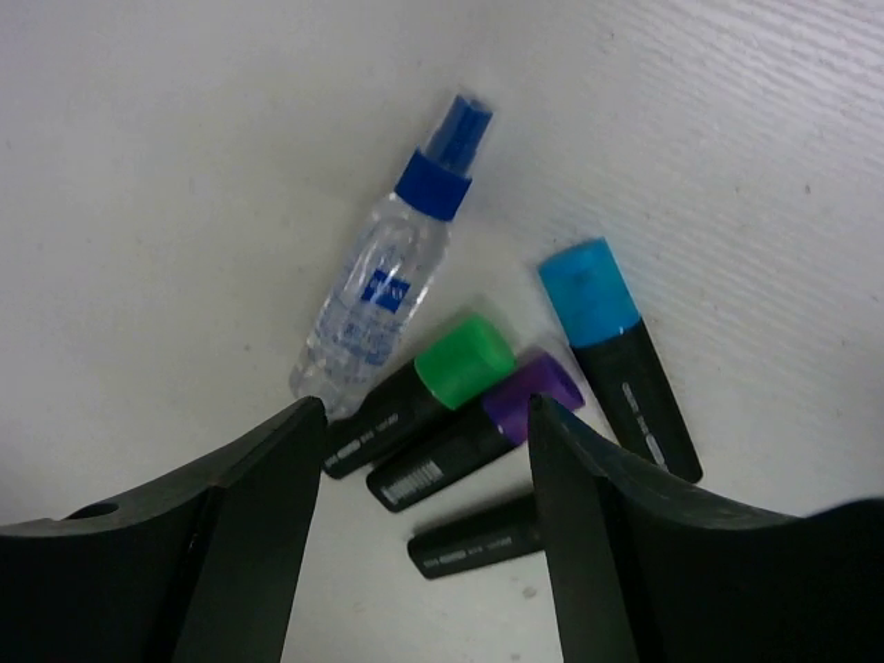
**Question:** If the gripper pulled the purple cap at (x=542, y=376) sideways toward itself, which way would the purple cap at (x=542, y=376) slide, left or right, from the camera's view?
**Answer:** Left

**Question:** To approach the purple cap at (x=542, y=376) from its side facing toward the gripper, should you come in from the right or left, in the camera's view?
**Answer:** Left

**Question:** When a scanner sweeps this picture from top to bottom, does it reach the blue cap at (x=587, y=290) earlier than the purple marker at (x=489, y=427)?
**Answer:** Yes

